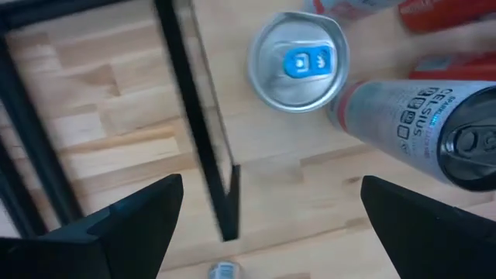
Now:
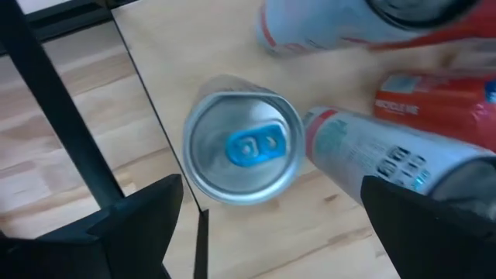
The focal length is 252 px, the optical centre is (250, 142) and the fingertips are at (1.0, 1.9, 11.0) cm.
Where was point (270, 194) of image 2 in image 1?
[314, 107]
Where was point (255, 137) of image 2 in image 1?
[308, 54]
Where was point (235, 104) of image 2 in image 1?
[297, 24]
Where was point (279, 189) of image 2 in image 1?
[322, 103]
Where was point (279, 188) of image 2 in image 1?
[322, 102]
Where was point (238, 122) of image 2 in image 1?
[297, 40]
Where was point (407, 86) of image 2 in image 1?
[442, 64]
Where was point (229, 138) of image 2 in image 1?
[288, 52]
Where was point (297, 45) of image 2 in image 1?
[345, 4]
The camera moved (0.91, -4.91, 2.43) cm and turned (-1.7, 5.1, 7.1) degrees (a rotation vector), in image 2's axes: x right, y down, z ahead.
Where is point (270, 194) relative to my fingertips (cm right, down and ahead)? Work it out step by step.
Same point in image 1: (314, 107)
Lens distortion: small
Without the rotation = (314, 107) rotated by (1.7, -5.1, -7.1) degrees = (286, 94)
Shift in y = 94 − 194 = -100 px
Pixels from centre = 94 − 142 = -48 px
Depth = (focal length × move down − pixels from centre × move ahead) ÷ shift = (252 × (-4.91) − (-48) × 2.43) ÷ (-100) = (-1237.32 − (-116.64)) ÷ (-100) = -1120.68 ÷ (-100) = 11.2 cm
Right of the camera = (x − centre x) × depth ÷ focal length = (270 − 250) × 11.2 ÷ 252 = 0.9 cm
Down from the camera = (y − centre y) × depth ÷ focal length = (194 − 142) × 11.2 ÷ 252 = 2.3 cm
Offset = (right, down, depth) − fingertips = (0.9, 2.3, 11.2) − (1.0, 1.9, 11.0) = (-0.1, 0.4, 0.2) cm
Between the fingers? yes
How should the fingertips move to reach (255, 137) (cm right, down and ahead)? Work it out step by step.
Same point in image 1: (308, 54)
Lens distortion: small
Without the rotation = (308, 54) rotated by (1.7, -5.1, -7.1) degrees = (274, 42)
Shift in y = 42 − 137 = -95 px
Pixels from centre = 42 − 142 = -100 px
Depth = (focal length × move down − pixels from centre × move ahead) ÷ shift = (252 × (-4.91) − (-100) × 2.43) ÷ (-95) = (-1237.32 − (-243)) ÷ (-95) = -994.32 ÷ (-95) = 10.5 cm
Right of the camera = (x − centre x) × depth ÷ focal length = (255 − 250) × 10.5 ÷ 252 = 0.2 cm
Down from the camera = (y − centre y) × depth ÷ focal length = (137 − 142) × 10.5 ÷ 252 = -0.2 cm
Offset = (right, down, depth) − fingertips = (0.2, -0.2, 10.5) − (1.0, 1.9, 11.0) = (-0.8, -2.1, -0.5) cm
Between the fingers? no
